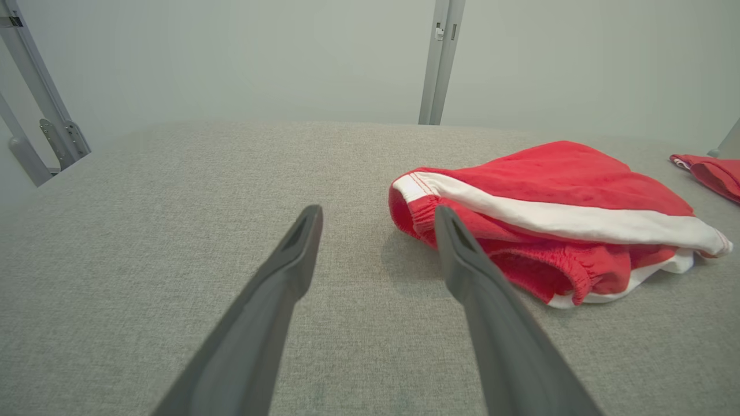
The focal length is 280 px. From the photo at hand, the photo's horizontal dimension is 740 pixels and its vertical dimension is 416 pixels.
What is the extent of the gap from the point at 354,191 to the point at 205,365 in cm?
24.5

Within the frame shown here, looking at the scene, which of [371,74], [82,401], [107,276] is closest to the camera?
[82,401]

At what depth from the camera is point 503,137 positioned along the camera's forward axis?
44.3cm

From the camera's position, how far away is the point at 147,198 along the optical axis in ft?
0.906

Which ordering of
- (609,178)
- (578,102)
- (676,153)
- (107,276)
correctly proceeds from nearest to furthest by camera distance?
(107,276) → (609,178) → (676,153) → (578,102)

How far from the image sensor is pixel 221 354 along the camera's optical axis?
55mm

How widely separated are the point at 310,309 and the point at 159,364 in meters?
0.095

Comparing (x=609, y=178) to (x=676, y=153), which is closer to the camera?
(x=609, y=178)

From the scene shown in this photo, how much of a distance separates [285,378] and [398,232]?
138 mm

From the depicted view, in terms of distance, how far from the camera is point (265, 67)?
2.321ft

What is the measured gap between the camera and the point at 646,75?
2.433 feet

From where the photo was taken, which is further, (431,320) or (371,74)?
(371,74)

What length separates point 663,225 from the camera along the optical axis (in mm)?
213

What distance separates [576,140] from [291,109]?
0.656m

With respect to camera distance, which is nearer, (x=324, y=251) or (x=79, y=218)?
(x=324, y=251)

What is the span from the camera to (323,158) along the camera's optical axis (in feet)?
1.145

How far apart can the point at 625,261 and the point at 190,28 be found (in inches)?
34.87

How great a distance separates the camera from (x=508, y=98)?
2.552 feet

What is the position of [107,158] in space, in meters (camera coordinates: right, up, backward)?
(-0.340, 0.052, -0.353)

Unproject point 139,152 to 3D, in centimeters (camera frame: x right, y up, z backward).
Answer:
(-30.4, 6.1, -36.3)

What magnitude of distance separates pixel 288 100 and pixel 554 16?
0.697 meters

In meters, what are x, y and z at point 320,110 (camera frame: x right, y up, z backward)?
(-0.135, 0.242, -0.776)

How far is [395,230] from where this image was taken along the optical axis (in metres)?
0.253
